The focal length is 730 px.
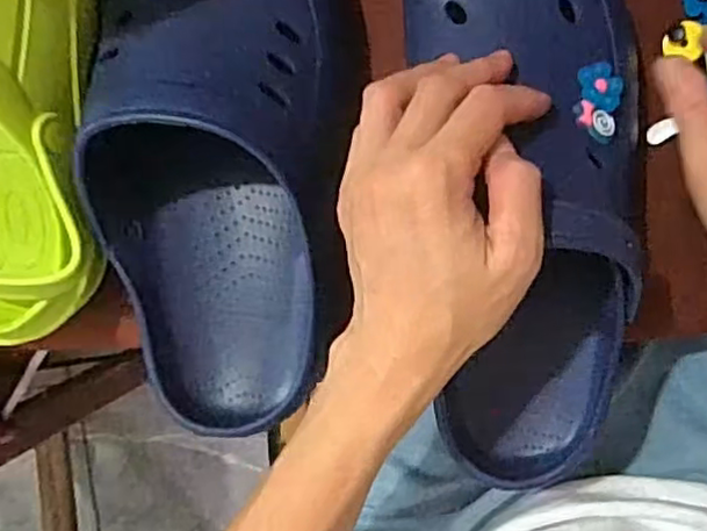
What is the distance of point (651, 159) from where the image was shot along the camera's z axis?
385 millimetres

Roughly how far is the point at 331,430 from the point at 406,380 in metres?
0.040

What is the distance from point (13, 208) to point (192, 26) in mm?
145

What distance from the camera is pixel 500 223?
27.8 centimetres

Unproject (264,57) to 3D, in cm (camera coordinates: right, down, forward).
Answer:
(-3.8, -10.0, 37.4)

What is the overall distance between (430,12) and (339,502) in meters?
0.227

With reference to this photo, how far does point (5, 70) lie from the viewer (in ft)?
1.242

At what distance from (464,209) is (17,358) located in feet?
1.425

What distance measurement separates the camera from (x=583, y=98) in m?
0.335

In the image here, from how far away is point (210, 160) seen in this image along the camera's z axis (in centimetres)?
41.5

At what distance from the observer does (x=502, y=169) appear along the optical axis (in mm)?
283

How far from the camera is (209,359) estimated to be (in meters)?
0.419

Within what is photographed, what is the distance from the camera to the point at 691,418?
45.1cm

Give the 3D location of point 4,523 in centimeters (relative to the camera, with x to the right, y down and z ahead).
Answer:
(-48.7, 38.0, 127.3)

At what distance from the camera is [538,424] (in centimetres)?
38.2

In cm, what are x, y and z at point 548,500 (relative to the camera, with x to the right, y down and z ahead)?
(12.2, 14.5, 44.2)
